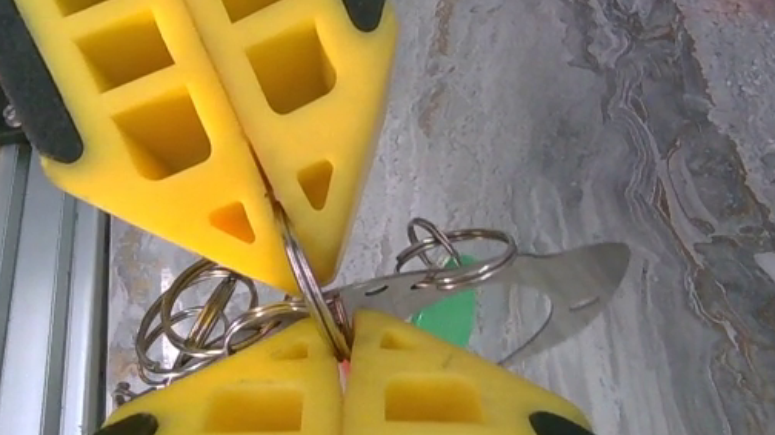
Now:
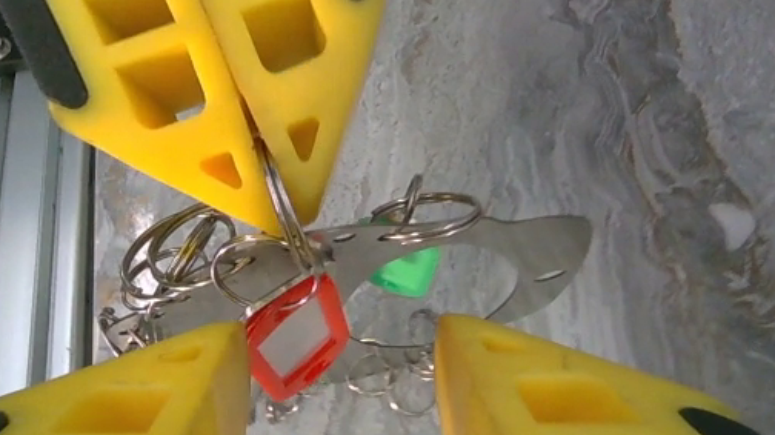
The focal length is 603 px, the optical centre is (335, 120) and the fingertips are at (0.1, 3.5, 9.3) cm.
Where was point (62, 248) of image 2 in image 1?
[76, 317]
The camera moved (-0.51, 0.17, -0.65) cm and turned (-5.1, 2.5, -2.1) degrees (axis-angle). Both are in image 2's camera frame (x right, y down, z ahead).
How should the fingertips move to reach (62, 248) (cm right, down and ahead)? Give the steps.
In image 1: (76, 317)
Lens distortion: small
With the camera's turn undone = (76, 317) rotated by (5.1, -2.5, 2.1) degrees = (45, 252)
Disparity in x = 45 − 62 = -17 px
Pixels from centre = 45 − 335 = -290 px
Depth = (focal length × move right − pixels from centre × move ahead) / disparity = (603 × (-0.51) − (-290) × (-0.65)) / (-17) = (-307.53 − 188.5) / (-17) = -496.03 / (-17) = 29.2 cm
Right of the camera ≈ -13.4 cm
Down from the camera ≈ 6.2 cm
From the fingertips = (right, down, depth) − fingertips = (-13.4, 6.2, 29.2) − (0.1, 3.5, 9.3) = (-13.5, 2.7, 19.9) cm
Is that point where the fingertips would close? no
